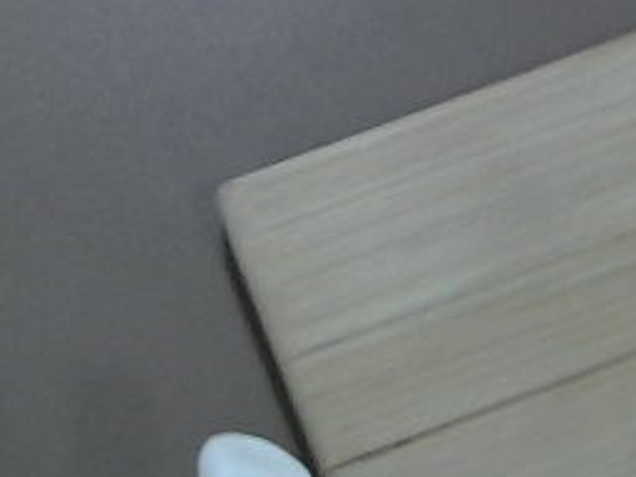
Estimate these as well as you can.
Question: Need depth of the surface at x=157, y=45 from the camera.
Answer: It's about 10.7 in away.

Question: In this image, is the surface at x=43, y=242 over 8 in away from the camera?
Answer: yes

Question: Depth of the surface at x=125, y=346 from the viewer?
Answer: Roughly 9.9 in.

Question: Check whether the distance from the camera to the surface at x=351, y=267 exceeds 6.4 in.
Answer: yes

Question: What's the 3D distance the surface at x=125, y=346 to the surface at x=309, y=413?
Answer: They're about 1.8 in apart.

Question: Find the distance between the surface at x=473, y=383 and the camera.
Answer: It's roughly 9.2 in from the lens.

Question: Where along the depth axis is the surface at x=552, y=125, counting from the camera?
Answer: I'd say 9.8 in.

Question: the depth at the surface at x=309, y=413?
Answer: The depth is 9.2 in.

